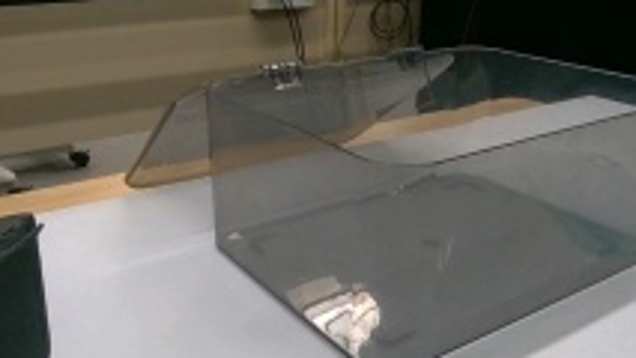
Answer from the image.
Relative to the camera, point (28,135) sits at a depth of 1.423 m.
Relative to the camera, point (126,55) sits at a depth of 1.481 m.
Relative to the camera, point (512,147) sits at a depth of 0.272 m.
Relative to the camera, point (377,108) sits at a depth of 0.450 m.
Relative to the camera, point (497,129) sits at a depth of 0.478 m.
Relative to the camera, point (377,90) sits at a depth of 0.445 m.
